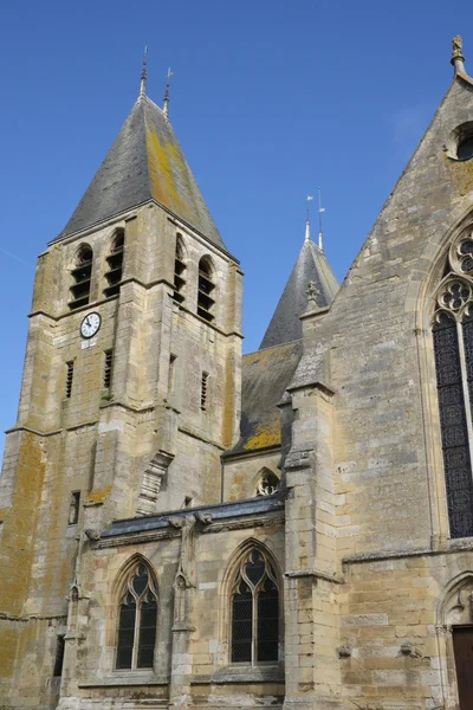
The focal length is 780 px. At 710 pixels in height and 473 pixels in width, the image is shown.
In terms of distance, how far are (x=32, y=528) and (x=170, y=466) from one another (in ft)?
13.9

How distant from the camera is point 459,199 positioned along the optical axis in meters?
14.7

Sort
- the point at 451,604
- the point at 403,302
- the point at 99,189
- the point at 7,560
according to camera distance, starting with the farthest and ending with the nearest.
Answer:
the point at 99,189 > the point at 7,560 > the point at 403,302 > the point at 451,604

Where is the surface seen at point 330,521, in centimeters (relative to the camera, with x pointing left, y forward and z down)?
(-164, 1365, 290)

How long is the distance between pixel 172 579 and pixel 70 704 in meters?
3.46

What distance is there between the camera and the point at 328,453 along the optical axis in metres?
14.2

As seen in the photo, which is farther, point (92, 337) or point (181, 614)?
point (92, 337)

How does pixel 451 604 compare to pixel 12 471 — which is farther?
pixel 12 471

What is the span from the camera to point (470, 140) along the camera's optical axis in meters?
15.5

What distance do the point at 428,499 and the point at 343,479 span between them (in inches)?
64.6

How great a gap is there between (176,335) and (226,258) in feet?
16.4

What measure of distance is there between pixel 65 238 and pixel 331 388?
47.3 feet

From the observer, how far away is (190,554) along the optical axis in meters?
15.4

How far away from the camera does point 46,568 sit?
21.0 m

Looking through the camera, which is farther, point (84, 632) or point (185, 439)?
point (185, 439)

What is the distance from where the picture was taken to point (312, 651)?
482 inches

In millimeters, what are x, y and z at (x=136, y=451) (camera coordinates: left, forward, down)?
(2654, 20797, 2559)

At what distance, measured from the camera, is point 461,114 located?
15.4 meters

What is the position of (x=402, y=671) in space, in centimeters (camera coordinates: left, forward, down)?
(-259, 1220, 493)

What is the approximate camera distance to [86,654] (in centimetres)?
1659

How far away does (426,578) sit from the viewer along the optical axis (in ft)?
40.9

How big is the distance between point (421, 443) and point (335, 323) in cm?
313

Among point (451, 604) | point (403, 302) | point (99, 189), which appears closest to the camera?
point (451, 604)
